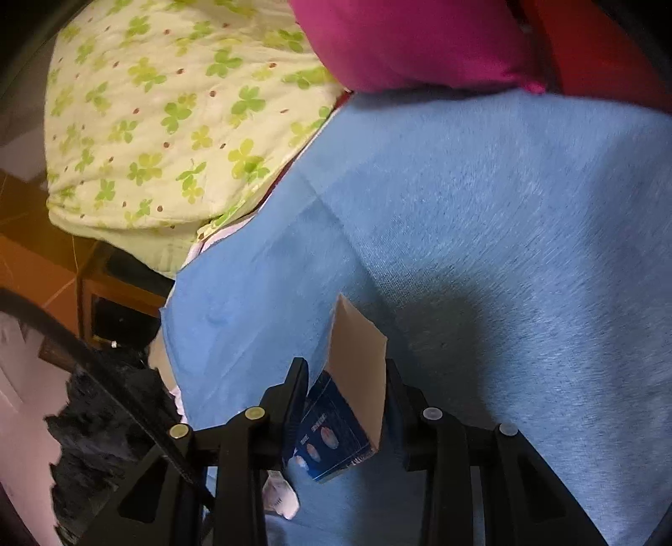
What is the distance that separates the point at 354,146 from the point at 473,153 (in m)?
0.17

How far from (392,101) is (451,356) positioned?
0.31m

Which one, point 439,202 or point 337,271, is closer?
point 439,202

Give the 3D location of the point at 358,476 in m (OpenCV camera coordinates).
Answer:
(0.011, 0.113, 0.134)

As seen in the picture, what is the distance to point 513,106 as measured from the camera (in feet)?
0.41

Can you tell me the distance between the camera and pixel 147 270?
0.77m

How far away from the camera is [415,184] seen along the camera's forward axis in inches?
6.92

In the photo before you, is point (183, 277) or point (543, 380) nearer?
point (543, 380)

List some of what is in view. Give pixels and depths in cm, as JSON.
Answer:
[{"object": "blue box", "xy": [336, 437], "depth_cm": 8.9}]

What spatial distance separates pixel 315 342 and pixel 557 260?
177mm

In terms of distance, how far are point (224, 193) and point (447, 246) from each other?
1.868ft

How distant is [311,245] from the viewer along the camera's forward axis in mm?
254

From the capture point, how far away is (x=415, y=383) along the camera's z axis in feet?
0.42

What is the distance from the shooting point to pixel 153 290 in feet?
2.44

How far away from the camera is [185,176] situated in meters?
0.54

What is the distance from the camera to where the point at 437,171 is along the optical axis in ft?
0.54

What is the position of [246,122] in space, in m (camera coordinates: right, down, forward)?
(-0.231, -0.429, 0.498)

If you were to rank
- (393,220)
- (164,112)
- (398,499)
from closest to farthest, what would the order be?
(398,499), (393,220), (164,112)
